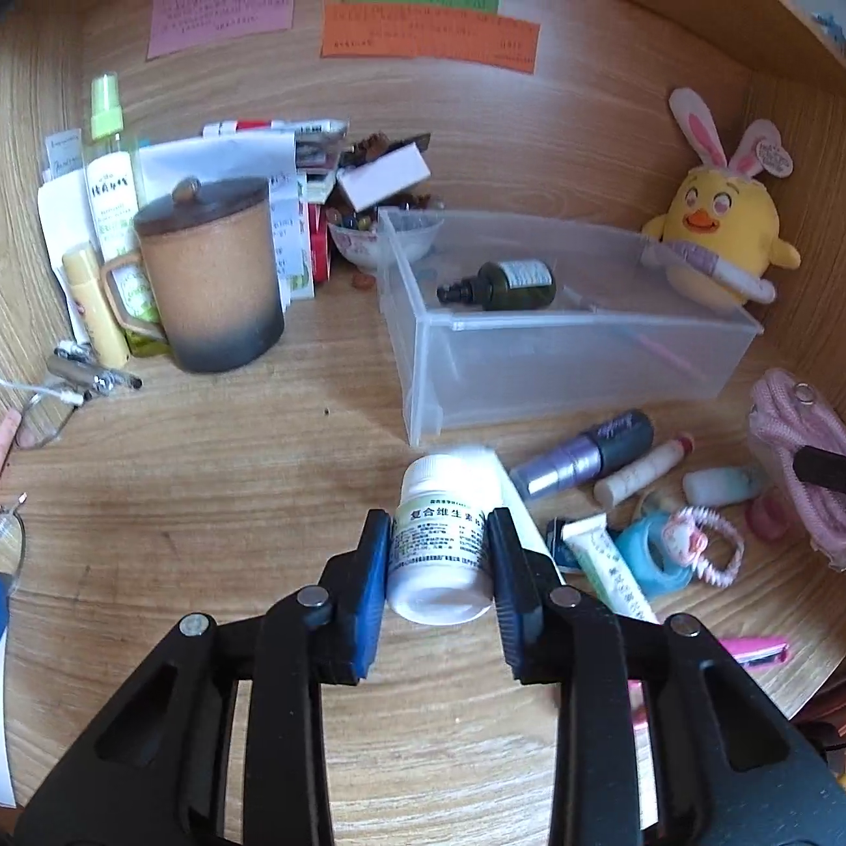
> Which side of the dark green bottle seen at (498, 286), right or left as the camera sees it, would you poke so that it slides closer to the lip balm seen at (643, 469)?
Left.
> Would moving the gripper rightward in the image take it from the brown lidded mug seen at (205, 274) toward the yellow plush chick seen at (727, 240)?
Yes.
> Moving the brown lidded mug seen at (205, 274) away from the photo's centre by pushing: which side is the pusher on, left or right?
Right.
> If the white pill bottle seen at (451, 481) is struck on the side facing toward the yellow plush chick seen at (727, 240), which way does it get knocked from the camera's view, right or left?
Left.
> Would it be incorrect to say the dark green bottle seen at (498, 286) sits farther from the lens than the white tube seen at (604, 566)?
No.
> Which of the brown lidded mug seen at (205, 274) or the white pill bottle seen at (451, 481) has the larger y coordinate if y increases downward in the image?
The white pill bottle.
